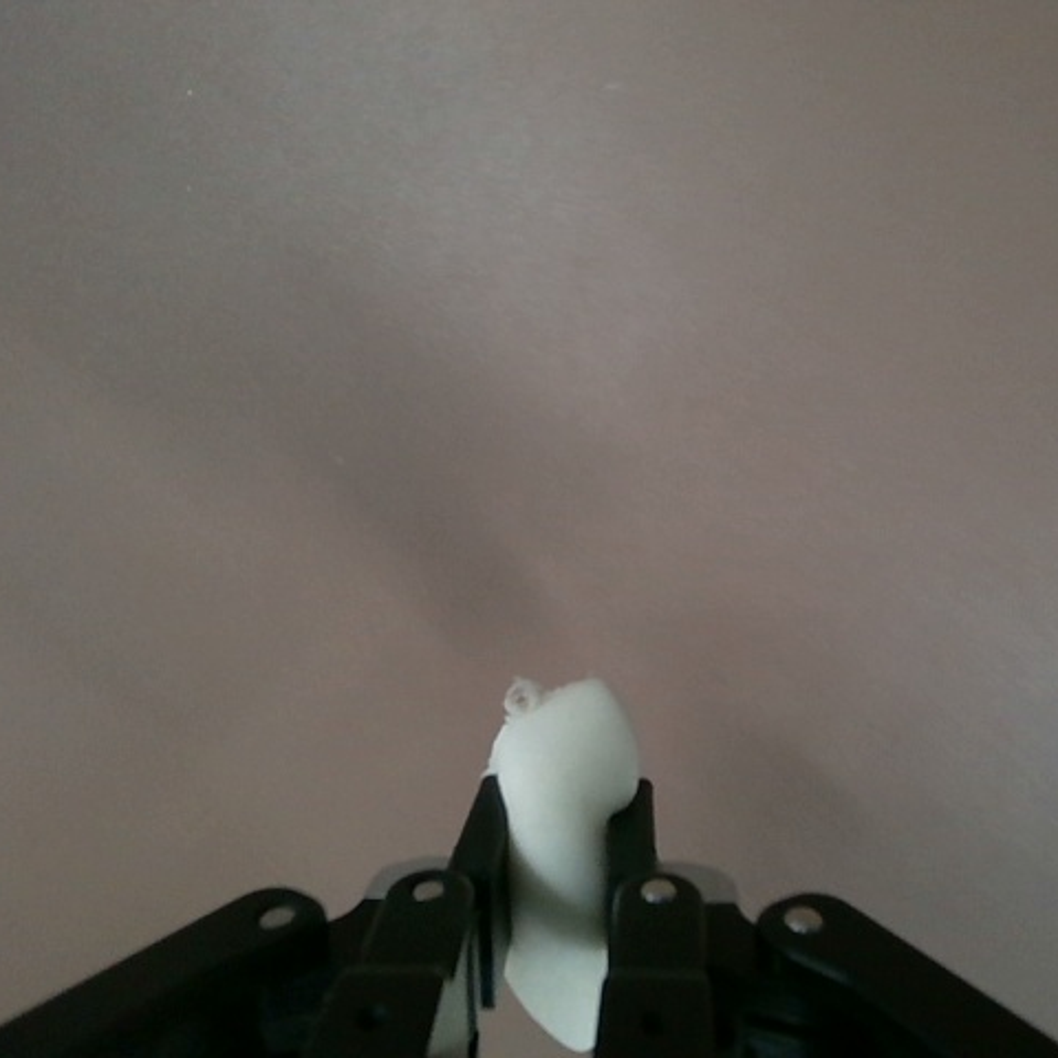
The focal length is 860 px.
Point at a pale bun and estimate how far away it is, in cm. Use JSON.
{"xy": [563, 829], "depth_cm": 13.9}
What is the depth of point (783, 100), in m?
0.258
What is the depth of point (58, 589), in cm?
30.7
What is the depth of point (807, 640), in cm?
27.7
